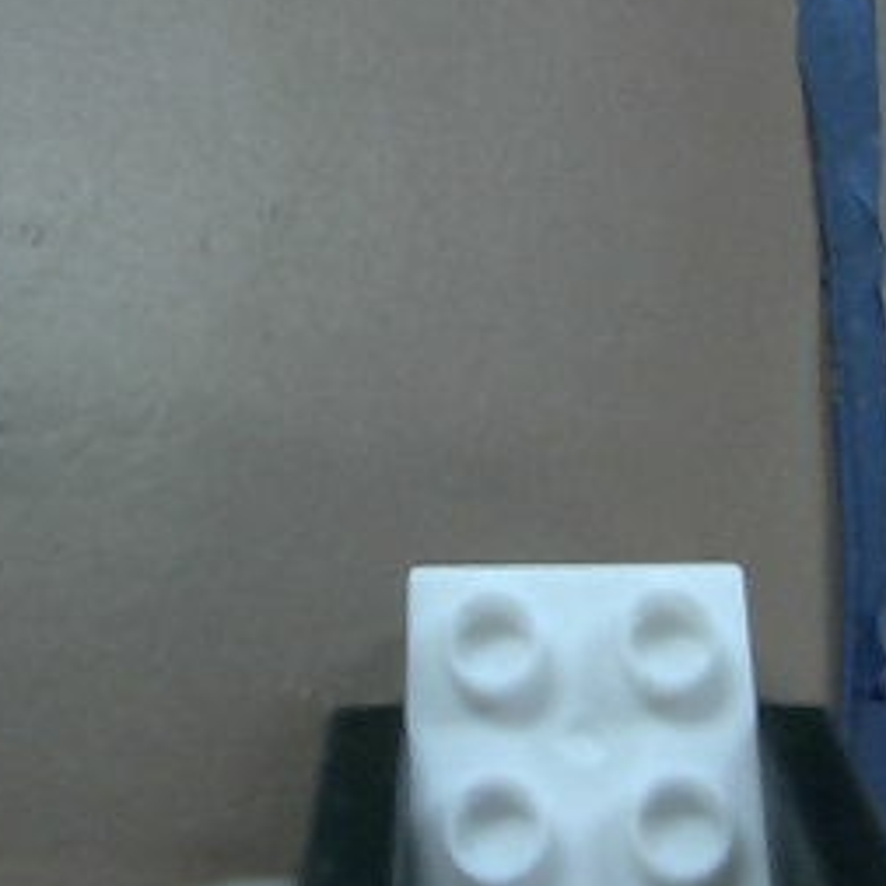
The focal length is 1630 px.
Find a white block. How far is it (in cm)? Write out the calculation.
Pixel: (579, 698)
Edge pixels: (407, 751), (754, 751)
Apparent size = 754 - 407 = 347 px
Actual size ~ 3.1 cm
Depth = focal length * actual size / apparent size = 1630 * 3.1 / 347 = 14.6 cm
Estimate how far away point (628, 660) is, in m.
0.146
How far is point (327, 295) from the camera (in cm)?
19.1
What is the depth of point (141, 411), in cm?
18.4
